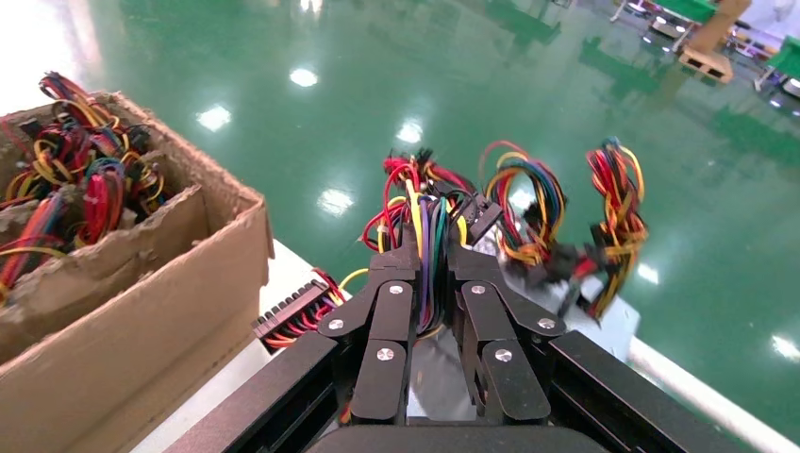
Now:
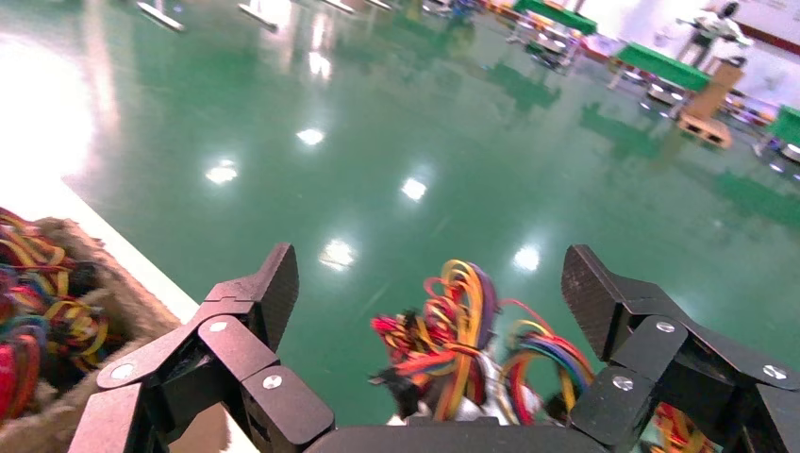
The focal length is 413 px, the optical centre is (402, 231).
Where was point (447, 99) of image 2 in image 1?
[444, 34]
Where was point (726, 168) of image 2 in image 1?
[726, 104]
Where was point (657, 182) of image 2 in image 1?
[653, 118]
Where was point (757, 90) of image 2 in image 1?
[764, 21]
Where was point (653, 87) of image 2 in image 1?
[657, 19]
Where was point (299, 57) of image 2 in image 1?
out of view
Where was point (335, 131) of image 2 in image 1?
[329, 68]
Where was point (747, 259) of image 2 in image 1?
[736, 190]
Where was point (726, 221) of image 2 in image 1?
[721, 158]
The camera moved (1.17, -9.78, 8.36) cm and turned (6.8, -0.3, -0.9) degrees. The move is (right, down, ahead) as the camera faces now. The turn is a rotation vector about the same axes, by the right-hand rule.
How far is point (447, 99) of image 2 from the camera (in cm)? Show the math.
Match in image 1: (444, 34)
Lens distortion: small
Without the rotation = (444, 34) rotated by (-6.8, 0.3, 0.9) degrees = (447, 92)
Parallax in y = 92 − 99 = -7 px, too small to triangulate
Depth by eye ≈ 348.7 cm
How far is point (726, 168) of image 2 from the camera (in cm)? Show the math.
Match in image 1: (726, 104)
Lens distortion: small
Without the rotation = (726, 104) rotated by (-6.8, 0.3, 0.9) degrees = (722, 161)
Parallax in y = 161 − 168 = -7 px, too small to triangulate
Depth by eye ≈ 405.8 cm
